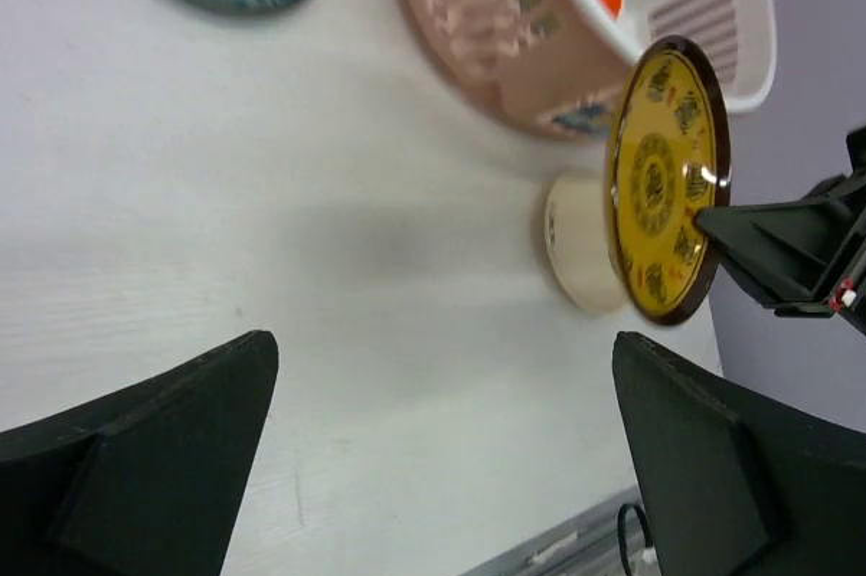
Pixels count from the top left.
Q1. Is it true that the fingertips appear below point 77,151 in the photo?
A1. yes

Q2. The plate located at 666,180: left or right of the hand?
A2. right

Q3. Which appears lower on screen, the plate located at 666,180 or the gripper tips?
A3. the gripper tips

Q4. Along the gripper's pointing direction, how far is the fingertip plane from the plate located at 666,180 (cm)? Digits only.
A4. 16.4

